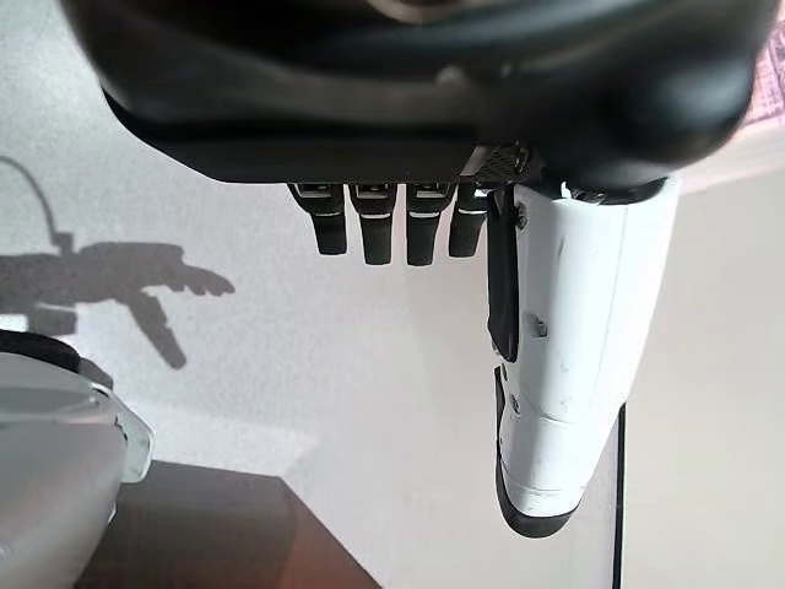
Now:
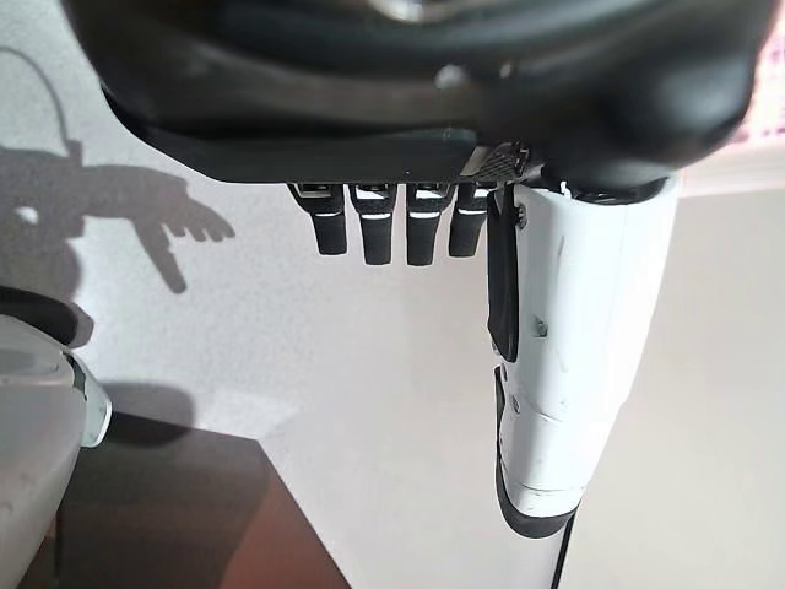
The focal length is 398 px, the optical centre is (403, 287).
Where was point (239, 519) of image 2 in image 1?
[272, 554]
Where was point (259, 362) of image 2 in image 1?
[273, 392]
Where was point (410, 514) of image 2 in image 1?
[448, 549]
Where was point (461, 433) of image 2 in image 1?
[490, 454]
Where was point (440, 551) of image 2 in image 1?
[486, 588]
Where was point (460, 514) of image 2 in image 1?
[501, 544]
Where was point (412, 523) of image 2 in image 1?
[452, 558]
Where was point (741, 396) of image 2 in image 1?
[767, 381]
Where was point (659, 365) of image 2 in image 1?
[677, 361]
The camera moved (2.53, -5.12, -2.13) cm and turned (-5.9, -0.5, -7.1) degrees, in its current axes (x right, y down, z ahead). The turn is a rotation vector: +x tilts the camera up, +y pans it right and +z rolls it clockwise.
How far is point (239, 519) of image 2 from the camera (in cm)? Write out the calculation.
Same point in image 1: (272, 554)
Lens distortion: small
Without the rotation = (272, 554) rotated by (5.9, 0.5, 7.1) degrees = (256, 481)
Disparity in y = 481 - 519 = -38 px
Pixels from centre = 481 - 287 = 194 px
Depth = (focal length * move down - pixels from centre * move ahead) / disparity = (398 * (-5.12) - 194 * (-2.13)) / (-38) = (-2037.76 - (-413.22)) / (-38) = -1624.54 / (-38) = 42.8 cm
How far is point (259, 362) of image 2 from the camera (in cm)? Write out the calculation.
Same point in image 1: (273, 392)
Lens distortion: small
Without the rotation = (273, 392) rotated by (5.9, 0.5, 7.1) degrees = (270, 333)
Disparity in y = 333 - 362 = -29 px
Pixels from centre = 333 - 287 = 46 px
Depth = (focal length * move down - pixels from centre * move ahead) / disparity = (398 * (-5.12) - 46 * (-2.13)) / (-29) = (-2037.76 - (-97.98)) / (-29) = -1939.78 / (-29) = 66.9 cm
